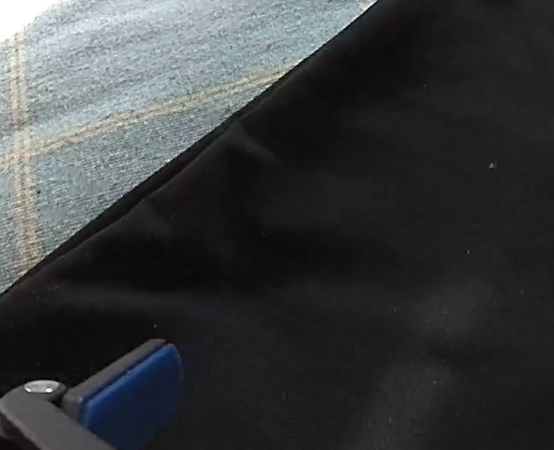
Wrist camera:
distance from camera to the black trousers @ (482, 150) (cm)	22
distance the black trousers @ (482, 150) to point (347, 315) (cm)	8
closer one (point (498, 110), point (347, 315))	point (347, 315)
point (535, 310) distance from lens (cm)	18
